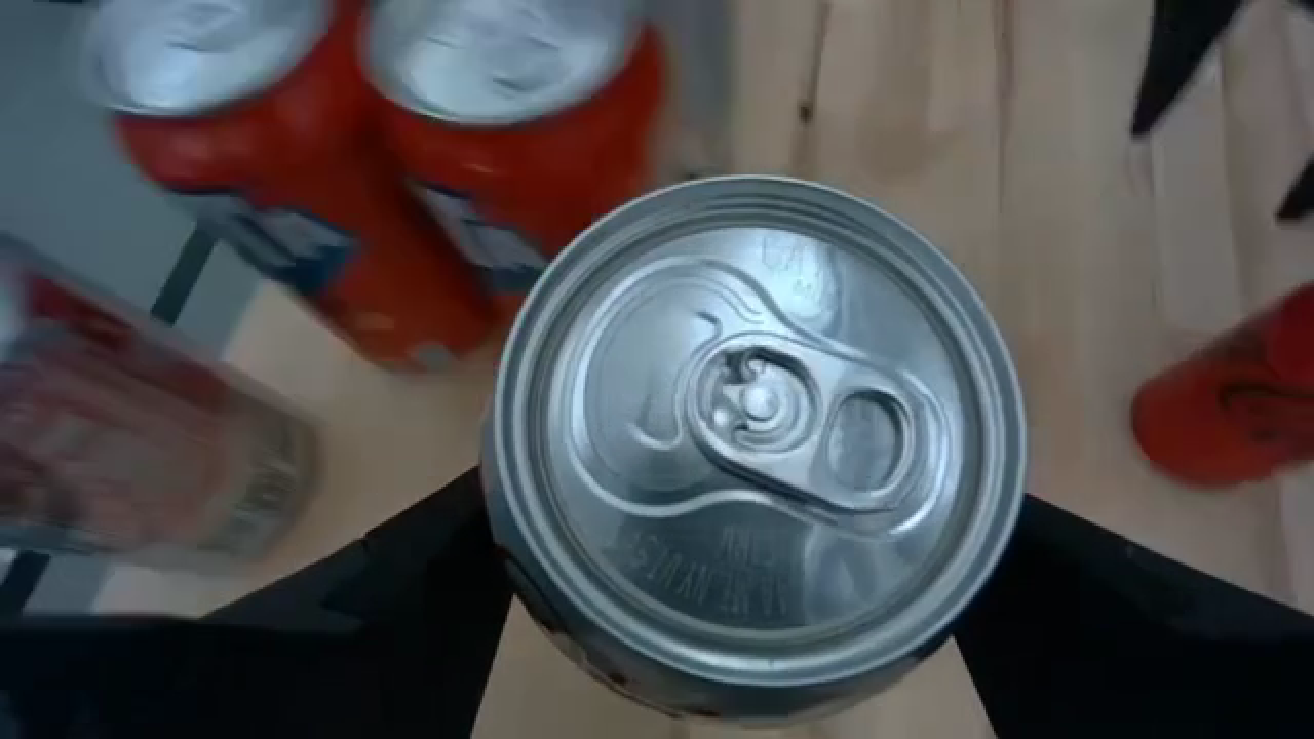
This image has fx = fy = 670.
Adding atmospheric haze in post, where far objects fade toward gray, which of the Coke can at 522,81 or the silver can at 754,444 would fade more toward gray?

The Coke can.

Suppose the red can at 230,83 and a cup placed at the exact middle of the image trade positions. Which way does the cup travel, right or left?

Left.

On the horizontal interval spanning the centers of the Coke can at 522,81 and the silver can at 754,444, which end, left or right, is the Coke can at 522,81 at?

Left.

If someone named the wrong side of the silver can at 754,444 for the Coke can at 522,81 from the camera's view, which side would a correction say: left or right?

Left.

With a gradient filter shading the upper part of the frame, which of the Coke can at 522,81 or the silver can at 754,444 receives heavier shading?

The Coke can.

